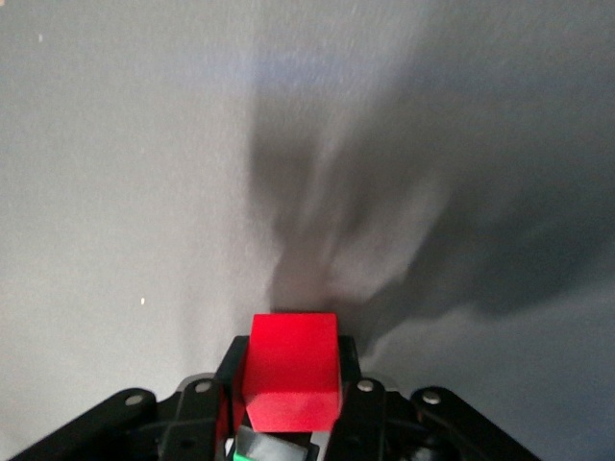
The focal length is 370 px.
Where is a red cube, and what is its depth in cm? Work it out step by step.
Pixel: (294, 371)
Endpoints: (291, 313), (291, 431)
Apparent size = 431 − 313 = 118 px
Physical size ≈ 4.4 cm
Distance from the camera = focal length × physical size / apparent size = 370 × 4.4 / 118 = 13.8 cm
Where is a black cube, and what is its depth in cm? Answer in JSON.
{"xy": [278, 446], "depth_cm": 15.1}
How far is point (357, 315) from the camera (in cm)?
15.2
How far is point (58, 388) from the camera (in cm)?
27.3
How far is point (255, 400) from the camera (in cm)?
13.0
